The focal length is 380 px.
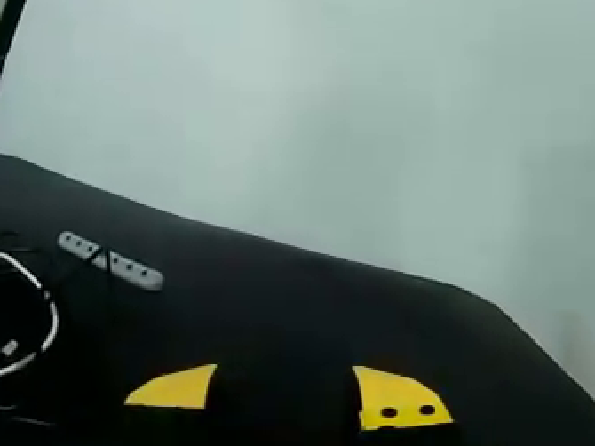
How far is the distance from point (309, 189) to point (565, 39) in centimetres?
52.6

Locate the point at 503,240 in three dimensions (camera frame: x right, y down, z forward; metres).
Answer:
(0.323, 0.032, 0.527)

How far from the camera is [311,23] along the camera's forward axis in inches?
22.18

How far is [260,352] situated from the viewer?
0.772 ft

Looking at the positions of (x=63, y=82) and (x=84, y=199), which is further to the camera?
(x=63, y=82)

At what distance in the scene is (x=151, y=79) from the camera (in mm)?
635

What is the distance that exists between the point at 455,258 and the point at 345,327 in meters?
0.314

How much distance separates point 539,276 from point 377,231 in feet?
0.936

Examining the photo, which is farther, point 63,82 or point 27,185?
point 63,82

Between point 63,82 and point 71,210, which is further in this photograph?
point 63,82

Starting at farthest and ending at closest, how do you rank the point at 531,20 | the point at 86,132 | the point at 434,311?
the point at 86,132, the point at 531,20, the point at 434,311

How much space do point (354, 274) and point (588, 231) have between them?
41.1cm

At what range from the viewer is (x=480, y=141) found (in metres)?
0.522

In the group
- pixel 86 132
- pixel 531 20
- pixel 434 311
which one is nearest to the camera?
pixel 434 311

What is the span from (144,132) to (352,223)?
0.413 m

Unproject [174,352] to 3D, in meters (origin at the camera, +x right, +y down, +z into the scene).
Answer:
(-0.072, 0.078, 0.205)

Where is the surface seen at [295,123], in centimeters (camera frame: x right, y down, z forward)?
(-0.3, -15.9, 58.5)

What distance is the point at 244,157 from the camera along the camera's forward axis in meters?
0.609

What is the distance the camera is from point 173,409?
8.0cm

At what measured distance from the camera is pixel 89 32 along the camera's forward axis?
0.661 meters

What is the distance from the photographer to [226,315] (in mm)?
282

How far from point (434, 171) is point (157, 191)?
1.567ft

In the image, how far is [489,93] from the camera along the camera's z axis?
51.1 centimetres
